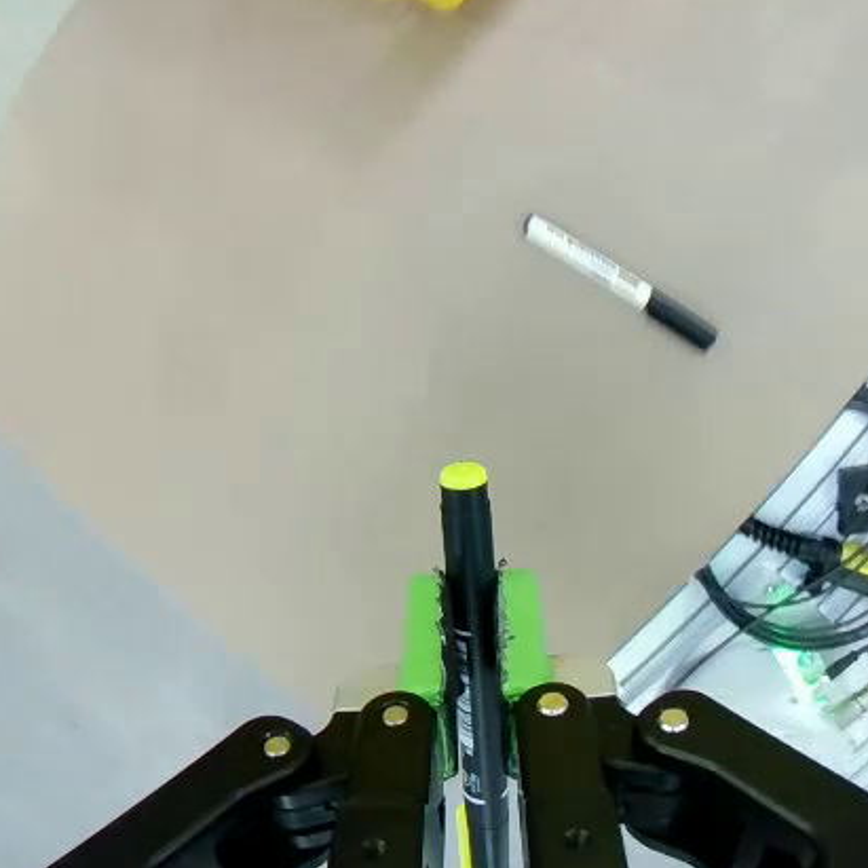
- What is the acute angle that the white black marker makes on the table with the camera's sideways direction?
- About 30 degrees.
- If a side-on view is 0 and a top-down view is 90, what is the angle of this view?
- About 73 degrees.
